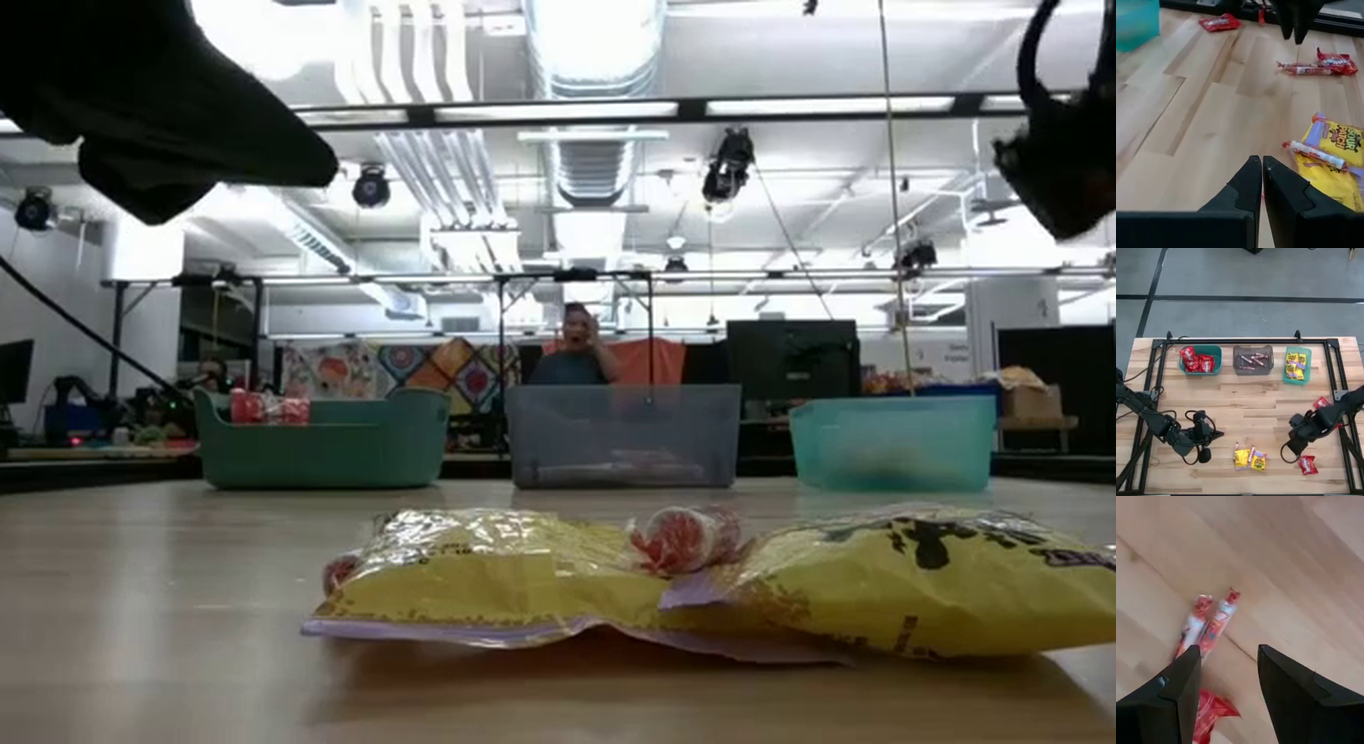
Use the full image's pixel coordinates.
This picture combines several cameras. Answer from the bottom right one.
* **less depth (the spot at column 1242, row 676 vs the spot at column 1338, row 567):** the spot at column 1338, row 567
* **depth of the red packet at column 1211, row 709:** 18 cm
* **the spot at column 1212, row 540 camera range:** 14 cm
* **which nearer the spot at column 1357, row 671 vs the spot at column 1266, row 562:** the spot at column 1266, row 562
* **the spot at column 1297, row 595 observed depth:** 15 cm
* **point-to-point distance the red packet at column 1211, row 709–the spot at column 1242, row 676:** 4 cm
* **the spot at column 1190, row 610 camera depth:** 16 cm
